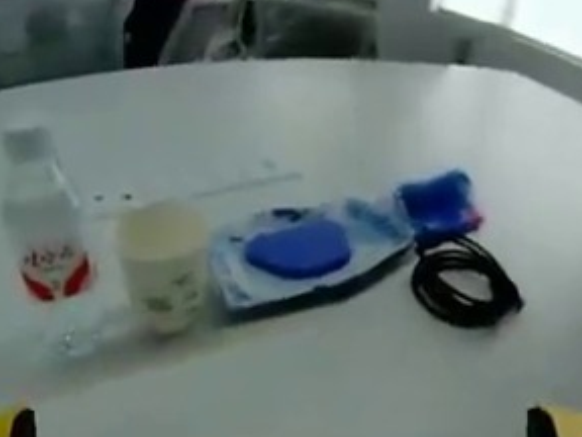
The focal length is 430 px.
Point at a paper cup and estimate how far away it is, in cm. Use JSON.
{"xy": [164, 266], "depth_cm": 27.7}
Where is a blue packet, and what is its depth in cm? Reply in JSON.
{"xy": [439, 201], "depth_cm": 49.9}
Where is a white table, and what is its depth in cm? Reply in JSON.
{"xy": [277, 387], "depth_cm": 29.2}
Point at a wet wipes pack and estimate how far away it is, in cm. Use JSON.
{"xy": [300, 249], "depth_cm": 41.0}
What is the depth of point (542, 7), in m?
2.055
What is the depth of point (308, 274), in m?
0.386
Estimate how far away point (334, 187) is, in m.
0.547
